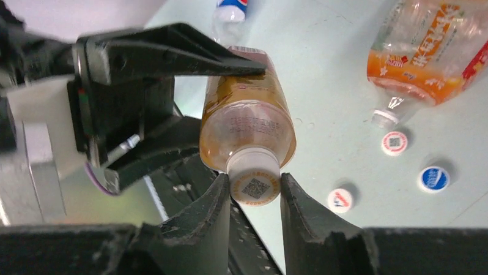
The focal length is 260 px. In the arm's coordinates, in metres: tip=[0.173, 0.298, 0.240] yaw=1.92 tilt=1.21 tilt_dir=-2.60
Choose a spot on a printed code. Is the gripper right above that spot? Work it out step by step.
Printed code: at (256, 188)
Where the gripper would land: (256, 179)
Offset right in the image ≈ 0.004 m
Offset up in the image ≈ -0.006 m
Image right, in the arm's axes = (cos(yaw), sin(yaw)) = (cos(1.92), sin(1.92)) = (-0.342, 0.940)
Image up, in the arm's axes = (-sin(yaw), cos(yaw)) = (-0.940, -0.342)
Move = offset right × image right + offset up × image up = 0.004 × (-0.342, 0.940) + (-0.006) × (-0.940, -0.342) = (0.004, 0.006) m
New position = tip + move = (0.173, 0.298) + (0.004, 0.006) = (0.177, 0.304) m
Length of the move = √(0.004² + 0.006²) = 0.007 m
Lined up (within 0.02 m)? 0.007 < 0.02, so yes
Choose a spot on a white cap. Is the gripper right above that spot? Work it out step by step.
White cap: at (252, 165)
Where the gripper would land: (256, 179)
Offset right in the image ≈ 0.005 m
Offset up in the image ≈ 0.006 m
Image right, in the arm's axes = (cos(yaw), sin(yaw)) = (cos(1.92), sin(1.92)) = (-0.342, 0.940)
Image up, in the arm's axes = (-sin(yaw), cos(yaw)) = (-0.940, -0.342)
Move = offset right × image right + offset up × image up = 0.005 × (-0.342, 0.940) + 0.006 × (-0.940, -0.342) = (-0.007, 0.003) m
New position = tip + move = (0.173, 0.298) + (-0.007, 0.003) = (0.166, 0.301) m
Length of the move = √((-0.007)² + 0.003²) = 0.008 m
Lined up (within 0.02 m)? 0.008 < 0.02, so yes
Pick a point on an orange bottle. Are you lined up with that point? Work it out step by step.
Orange bottle: at (247, 135)
Where the gripper would land: (256, 179)
Offset right in the image ≈ -0.006 m
Offset up in the image ≈ 0.028 m
Image right, in the arm's axes = (cos(yaw), sin(yaw)) = (cos(1.92), sin(1.92)) = (-0.342, 0.940)
Image up, in the arm's axes = (-sin(yaw), cos(yaw)) = (-0.940, -0.342)
Move = offset right × image right + offset up × image up = -0.006 × (-0.342, 0.940) + 0.028 × (-0.940, -0.342) = (-0.024, -0.015) m
New position = tip + move = (0.173, 0.298) + (-0.024, -0.015) = (0.149, 0.283) m
Length of the move = √((-0.024)² + (-0.015)²) = 0.028 m
Lined up (within 0.02 m)? 0.028 ≥ 0.02, so no
